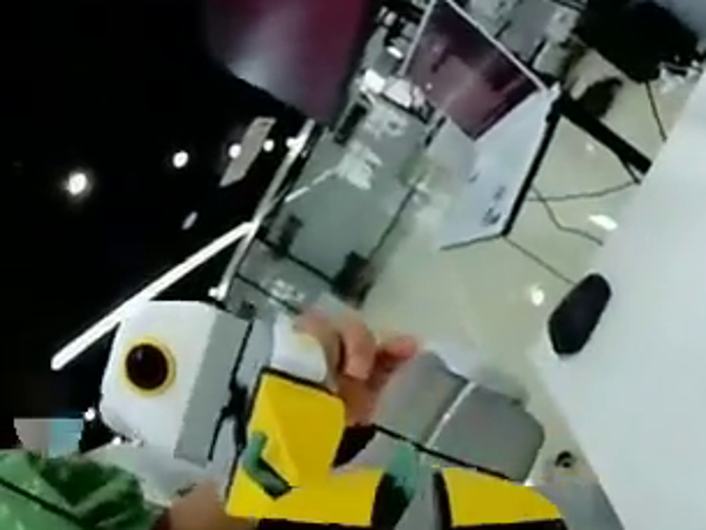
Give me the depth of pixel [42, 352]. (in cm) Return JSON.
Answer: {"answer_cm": 361.6}
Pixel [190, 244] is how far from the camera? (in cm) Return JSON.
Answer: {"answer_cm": 511.8}
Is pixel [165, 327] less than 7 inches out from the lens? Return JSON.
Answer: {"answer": false}
